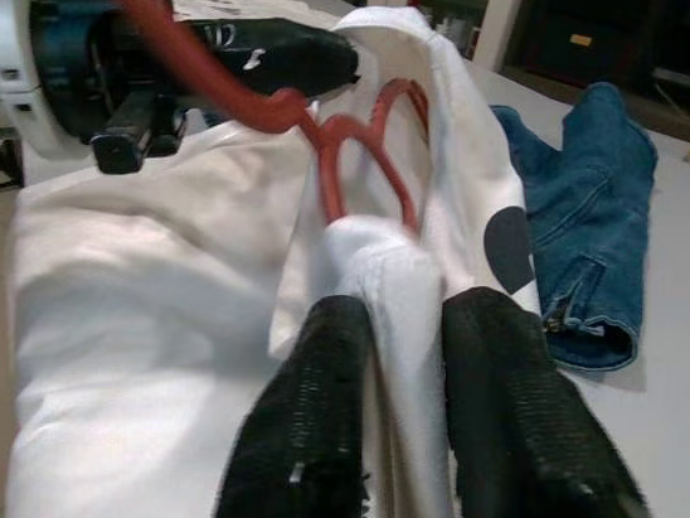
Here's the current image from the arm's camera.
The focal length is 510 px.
- depth reading for the point at (72, 58): 16.7 centimeters
- range to the point at (602, 85): 47.8 centimeters
- lens-to-point at (57, 13) distance: 16.7 centimeters
